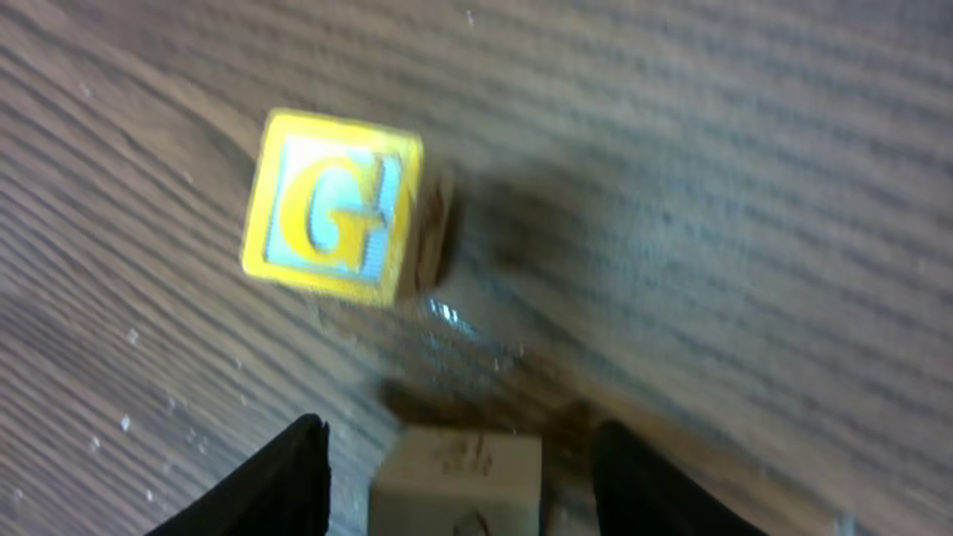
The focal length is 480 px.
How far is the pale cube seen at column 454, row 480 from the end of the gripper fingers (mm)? I estimate 11 mm.
